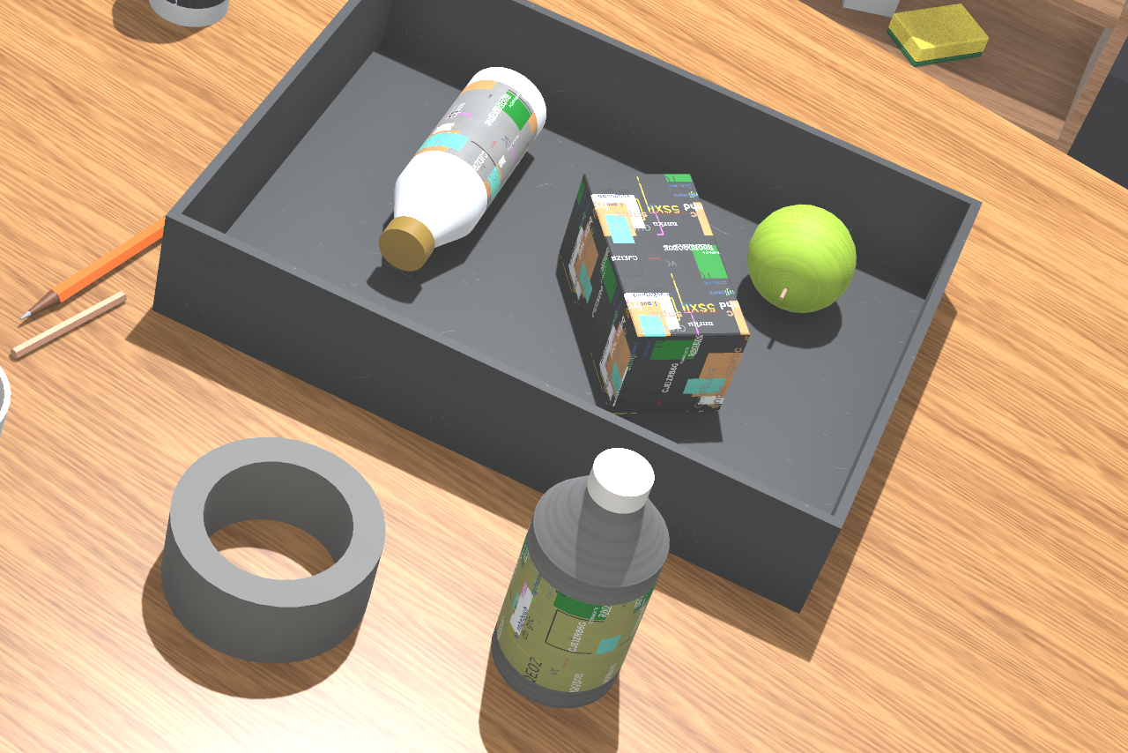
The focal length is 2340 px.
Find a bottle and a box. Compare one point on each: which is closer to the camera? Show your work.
Bottle: pixel (582, 584), depth ≈ 112.8 cm
Box: pixel (652, 294), depth ≈ 132.0 cm
Depths: 112.8 < 132.0
Answer: bottle
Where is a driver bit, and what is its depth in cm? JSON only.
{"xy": [68, 324], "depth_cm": 129.4}
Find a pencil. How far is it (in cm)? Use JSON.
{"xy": [99, 268], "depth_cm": 132.2}
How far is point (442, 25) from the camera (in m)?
1.50
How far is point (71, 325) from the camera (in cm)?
129.6
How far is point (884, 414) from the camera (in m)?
1.29
